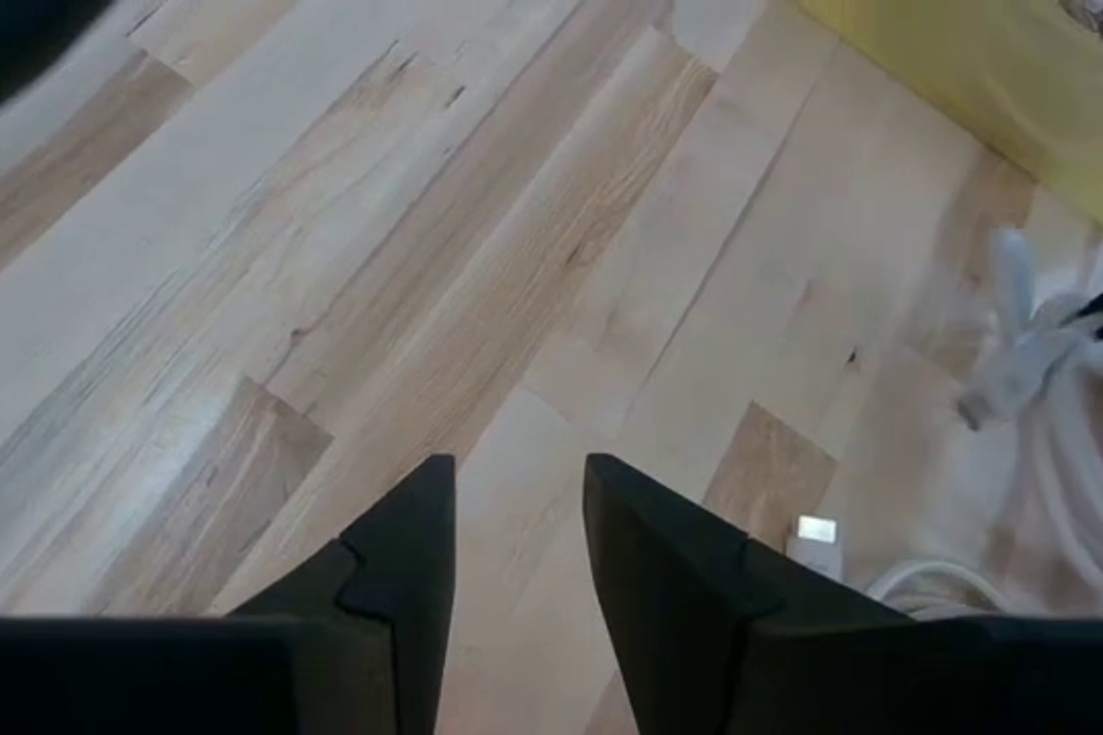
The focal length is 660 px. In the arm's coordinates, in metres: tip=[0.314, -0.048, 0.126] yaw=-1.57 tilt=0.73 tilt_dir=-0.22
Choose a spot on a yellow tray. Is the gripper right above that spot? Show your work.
Yellow tray: at (997, 58)
Where the gripper would land: (419, 562)
Error right in the picture ≈ 0.279 m
Error up in the picture ≈ 0.243 m
Picture right, in the arm's axes = (cos(yaw), sin(yaw)) = (cos(-1.57), sin(-1.57)) = (0.001, -1.000)
Picture up, in the arm's axes = (-sin(yaw), cos(yaw)) = (1.000, 0.001)
Move = error right × picture right + error up × picture up = 0.279 × (0.001, -1.000) + 0.243 × (1.000, 0.001) = (0.243, -0.279) m
New position = tip + move = (0.314, -0.048) + (0.243, -0.279) = (0.557, -0.327) m
Distance to move = √(0.243² + (-0.279)²) = 0.370 m
Lined up (within 0.02 m)? 0.370 ≥ 0.02, so no
